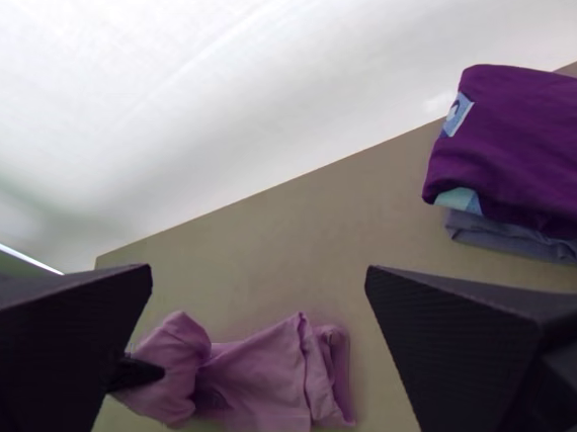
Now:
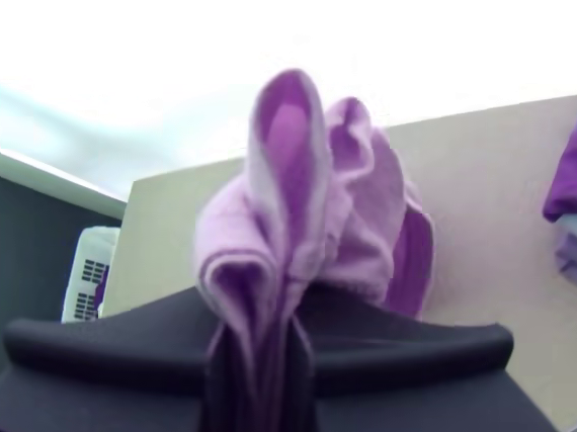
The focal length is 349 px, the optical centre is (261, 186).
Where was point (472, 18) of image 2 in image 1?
[356, 78]
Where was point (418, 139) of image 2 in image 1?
[329, 176]
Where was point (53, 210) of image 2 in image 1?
hidden
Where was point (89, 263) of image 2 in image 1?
hidden
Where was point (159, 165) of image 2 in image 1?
[117, 238]
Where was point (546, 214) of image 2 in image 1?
[424, 199]
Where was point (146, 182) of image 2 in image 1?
[108, 255]
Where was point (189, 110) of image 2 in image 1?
[146, 181]
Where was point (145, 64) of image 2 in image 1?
[111, 140]
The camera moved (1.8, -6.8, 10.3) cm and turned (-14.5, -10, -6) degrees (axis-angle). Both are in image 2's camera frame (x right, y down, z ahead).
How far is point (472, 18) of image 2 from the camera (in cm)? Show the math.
Same point in image 1: (356, 78)
Lens distortion: too large to triangulate
Depth by eye ≈ 24.9 cm
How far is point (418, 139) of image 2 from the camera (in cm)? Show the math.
Same point in image 1: (329, 176)
Lens distortion: too large to triangulate
Depth by eye ≈ 34.3 cm
